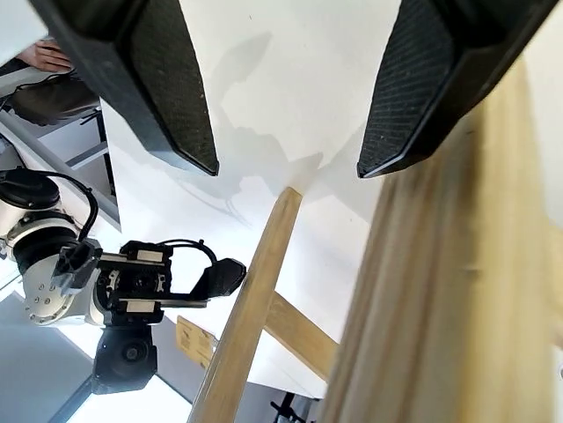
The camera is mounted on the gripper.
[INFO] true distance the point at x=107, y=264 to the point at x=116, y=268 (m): 0.008
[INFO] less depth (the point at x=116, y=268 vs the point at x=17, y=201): point at x=116, y=268
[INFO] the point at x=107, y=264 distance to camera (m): 0.229
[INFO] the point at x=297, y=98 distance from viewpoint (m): 0.207
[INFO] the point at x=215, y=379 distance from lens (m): 0.163
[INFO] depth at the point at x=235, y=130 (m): 0.263
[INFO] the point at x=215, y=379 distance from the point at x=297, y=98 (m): 0.199
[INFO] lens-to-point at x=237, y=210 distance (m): 0.357
